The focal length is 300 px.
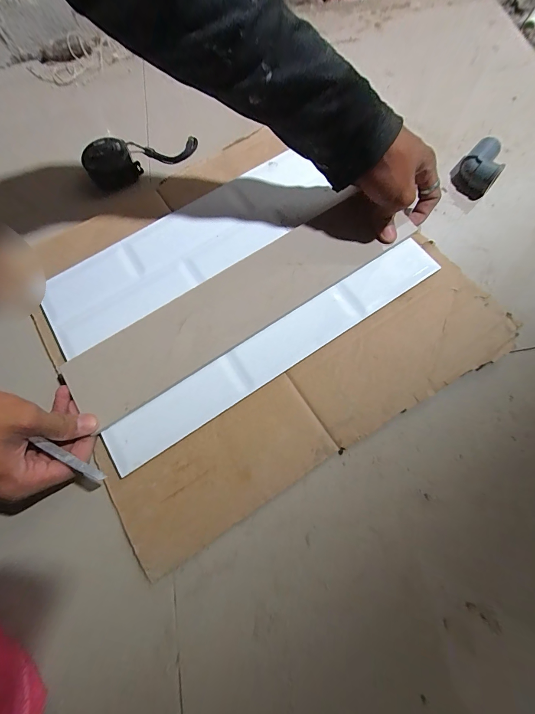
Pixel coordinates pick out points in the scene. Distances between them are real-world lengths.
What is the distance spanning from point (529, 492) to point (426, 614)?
0.474 feet

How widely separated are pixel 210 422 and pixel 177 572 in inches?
5.29

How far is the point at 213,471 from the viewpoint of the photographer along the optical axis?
28.7 cm

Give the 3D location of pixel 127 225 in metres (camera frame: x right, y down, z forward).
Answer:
(-0.183, -0.172, 0.388)

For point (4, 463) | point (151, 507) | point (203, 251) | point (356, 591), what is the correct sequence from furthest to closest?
point (203, 251), point (151, 507), point (356, 591), point (4, 463)

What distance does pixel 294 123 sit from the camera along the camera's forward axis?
28.3 cm

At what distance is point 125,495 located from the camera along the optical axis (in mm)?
287

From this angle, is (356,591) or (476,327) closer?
(356,591)

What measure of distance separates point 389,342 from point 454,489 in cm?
15.2

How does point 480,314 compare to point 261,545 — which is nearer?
point 261,545

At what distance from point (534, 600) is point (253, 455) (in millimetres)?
265

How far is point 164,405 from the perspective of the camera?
0.993ft

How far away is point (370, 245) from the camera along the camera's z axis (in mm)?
349

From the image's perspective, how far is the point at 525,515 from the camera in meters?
0.269

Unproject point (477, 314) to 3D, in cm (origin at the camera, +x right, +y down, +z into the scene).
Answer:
(22.8, -4.6, 32.2)

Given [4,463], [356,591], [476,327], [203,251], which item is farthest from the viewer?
[203,251]

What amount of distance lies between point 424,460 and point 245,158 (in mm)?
447

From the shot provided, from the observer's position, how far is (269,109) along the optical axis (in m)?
0.280

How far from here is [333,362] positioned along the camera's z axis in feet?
1.034

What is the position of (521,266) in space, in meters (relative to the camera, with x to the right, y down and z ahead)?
(0.292, -0.104, 0.342)

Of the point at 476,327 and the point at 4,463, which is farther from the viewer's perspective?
the point at 476,327

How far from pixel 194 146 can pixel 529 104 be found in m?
0.488

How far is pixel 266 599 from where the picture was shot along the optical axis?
0.259m
